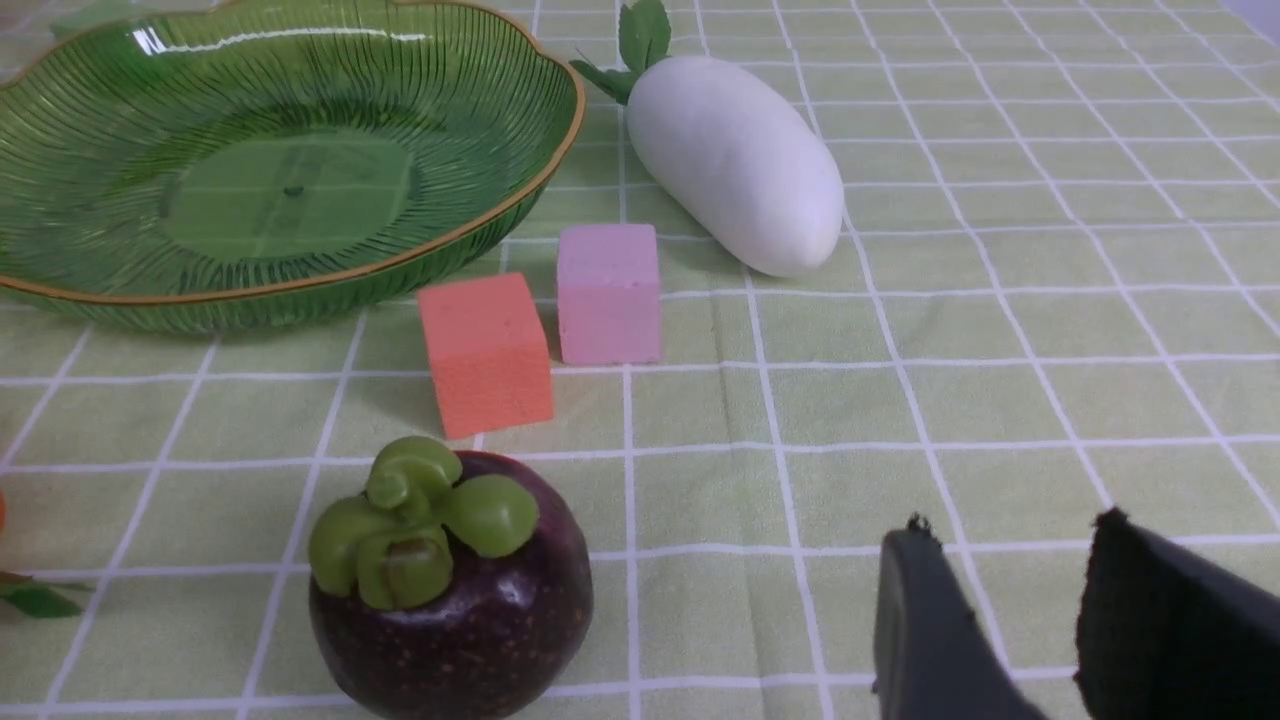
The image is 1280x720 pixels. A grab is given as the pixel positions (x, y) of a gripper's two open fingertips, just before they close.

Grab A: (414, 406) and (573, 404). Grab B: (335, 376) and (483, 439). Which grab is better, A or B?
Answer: A

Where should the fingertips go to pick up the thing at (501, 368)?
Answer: [[421, 346], [558, 416]]

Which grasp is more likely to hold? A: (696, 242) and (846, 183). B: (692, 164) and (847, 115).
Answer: A

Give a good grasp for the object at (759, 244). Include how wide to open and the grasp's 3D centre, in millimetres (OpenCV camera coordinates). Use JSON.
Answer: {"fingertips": [[626, 194], [848, 173]], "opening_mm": 89, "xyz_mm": [31, -76, 355]}

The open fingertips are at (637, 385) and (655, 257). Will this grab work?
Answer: Yes

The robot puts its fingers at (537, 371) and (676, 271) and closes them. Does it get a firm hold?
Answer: No

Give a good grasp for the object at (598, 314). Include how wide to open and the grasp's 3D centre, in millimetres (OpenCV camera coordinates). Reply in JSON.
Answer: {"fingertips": [[529, 279], [703, 357]], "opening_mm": 75, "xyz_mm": [-17, -21, 319]}

